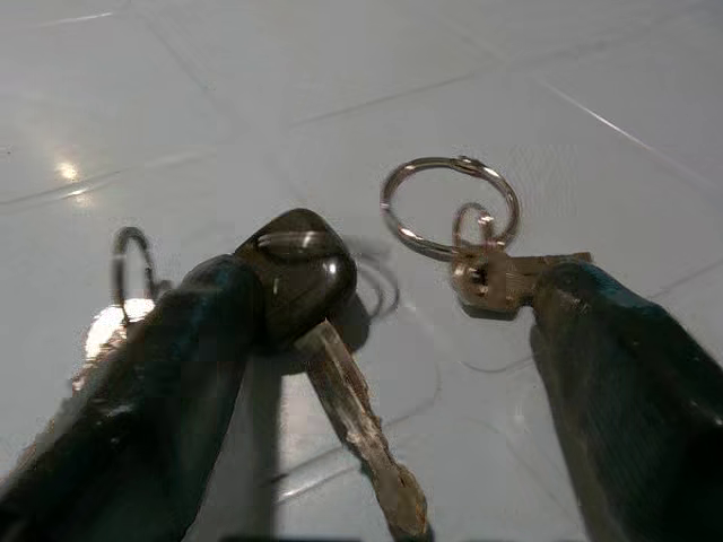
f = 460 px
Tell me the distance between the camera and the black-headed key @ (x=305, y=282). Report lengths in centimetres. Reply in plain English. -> Roughly 10.2 cm from the viewpoint.
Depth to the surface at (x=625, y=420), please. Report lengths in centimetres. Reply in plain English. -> Depth: 6.7 cm.
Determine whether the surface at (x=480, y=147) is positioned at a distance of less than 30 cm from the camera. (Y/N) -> Y
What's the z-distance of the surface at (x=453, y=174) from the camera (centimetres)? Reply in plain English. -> 14.4 cm or so.
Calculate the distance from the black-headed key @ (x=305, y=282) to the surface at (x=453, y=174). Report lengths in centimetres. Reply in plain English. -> About 6.7 cm.
